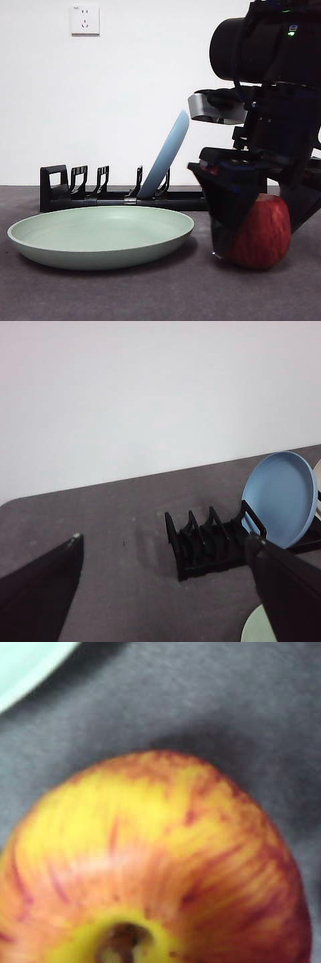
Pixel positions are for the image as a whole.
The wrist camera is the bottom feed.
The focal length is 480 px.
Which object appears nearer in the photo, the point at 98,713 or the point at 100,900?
the point at 100,900

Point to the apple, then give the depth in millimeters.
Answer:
[145,869], 83 millimeters

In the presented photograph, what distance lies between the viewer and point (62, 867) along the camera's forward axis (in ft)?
0.28

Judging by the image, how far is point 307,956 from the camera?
0.09m

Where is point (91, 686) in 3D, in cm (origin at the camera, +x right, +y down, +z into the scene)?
(-2.1, -3.5, 14.1)

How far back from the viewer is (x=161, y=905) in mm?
84

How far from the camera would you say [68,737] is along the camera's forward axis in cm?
14.4

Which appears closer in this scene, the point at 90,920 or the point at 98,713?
the point at 90,920

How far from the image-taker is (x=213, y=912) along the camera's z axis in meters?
0.08

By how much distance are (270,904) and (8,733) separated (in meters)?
0.10

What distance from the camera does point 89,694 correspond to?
14.2 centimetres

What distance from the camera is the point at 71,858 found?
85mm

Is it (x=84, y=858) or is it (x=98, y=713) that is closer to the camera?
(x=84, y=858)

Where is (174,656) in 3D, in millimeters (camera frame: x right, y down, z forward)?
(4, -43, 138)

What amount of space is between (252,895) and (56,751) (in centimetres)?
8.4

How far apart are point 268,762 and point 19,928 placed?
3.39 inches

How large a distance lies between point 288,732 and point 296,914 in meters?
0.07

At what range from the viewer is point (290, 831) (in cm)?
14.5
